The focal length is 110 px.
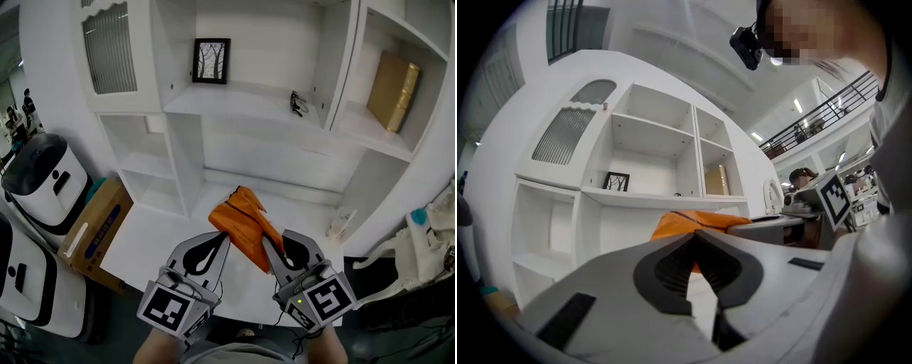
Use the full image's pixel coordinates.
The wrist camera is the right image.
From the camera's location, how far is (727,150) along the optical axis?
1.940ft

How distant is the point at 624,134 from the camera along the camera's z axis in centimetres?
42.3

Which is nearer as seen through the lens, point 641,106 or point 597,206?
point 597,206

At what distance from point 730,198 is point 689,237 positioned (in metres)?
0.403

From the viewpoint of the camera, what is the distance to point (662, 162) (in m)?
0.618

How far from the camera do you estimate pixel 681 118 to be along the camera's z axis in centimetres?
67.9

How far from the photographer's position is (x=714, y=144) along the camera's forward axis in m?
0.546

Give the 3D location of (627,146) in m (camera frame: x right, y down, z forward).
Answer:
(-0.311, -0.174, 0.497)

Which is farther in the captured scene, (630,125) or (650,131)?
(650,131)

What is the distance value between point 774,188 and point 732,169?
1.270 metres

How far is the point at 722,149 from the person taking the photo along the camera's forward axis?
0.585 m

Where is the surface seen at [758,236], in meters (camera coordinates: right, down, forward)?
(0.085, 0.068, 0.107)

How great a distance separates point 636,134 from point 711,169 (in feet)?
1.643

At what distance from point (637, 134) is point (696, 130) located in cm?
28.5

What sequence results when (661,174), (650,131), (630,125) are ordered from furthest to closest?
(661,174), (650,131), (630,125)

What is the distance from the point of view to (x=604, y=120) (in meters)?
0.294

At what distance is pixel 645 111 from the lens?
1.971 feet
